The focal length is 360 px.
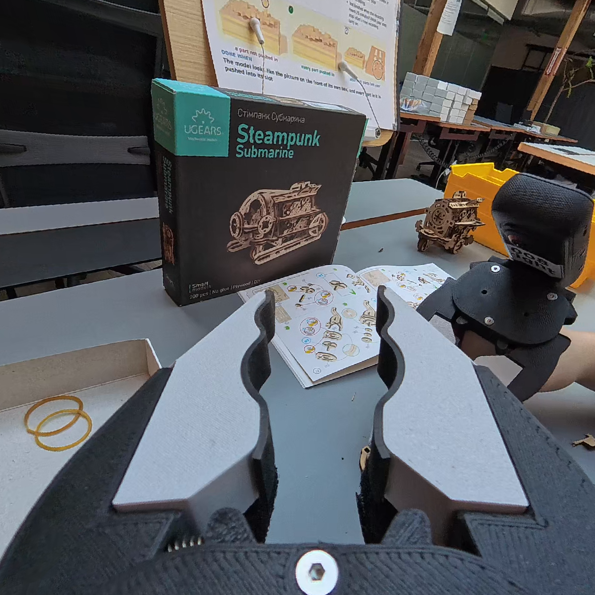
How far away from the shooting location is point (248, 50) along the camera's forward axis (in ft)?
1.241

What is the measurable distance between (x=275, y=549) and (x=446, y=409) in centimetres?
4.7

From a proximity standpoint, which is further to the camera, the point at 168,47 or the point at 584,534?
the point at 168,47

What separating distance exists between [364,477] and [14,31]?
114.4 centimetres

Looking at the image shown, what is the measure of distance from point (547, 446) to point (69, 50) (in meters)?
1.236

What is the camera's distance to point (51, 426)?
22.3cm

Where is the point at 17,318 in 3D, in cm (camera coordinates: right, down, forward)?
(-21.2, 1.9, 29.5)

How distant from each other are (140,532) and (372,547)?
3.8 cm

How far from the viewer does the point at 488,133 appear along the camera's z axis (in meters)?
4.127

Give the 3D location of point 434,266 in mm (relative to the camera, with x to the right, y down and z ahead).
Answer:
(202, -41, 509)

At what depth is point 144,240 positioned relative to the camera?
0.430 metres

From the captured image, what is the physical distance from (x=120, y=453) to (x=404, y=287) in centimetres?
39.7

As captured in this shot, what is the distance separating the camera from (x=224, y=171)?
0.294 metres

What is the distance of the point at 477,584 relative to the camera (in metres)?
0.044

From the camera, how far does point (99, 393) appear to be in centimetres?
24.6

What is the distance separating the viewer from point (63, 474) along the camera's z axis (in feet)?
0.228

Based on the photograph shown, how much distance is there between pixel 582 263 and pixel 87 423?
1.071ft

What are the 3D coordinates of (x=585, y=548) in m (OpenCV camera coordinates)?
(0.045, 0.039, 0.049)

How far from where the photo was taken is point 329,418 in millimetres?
258
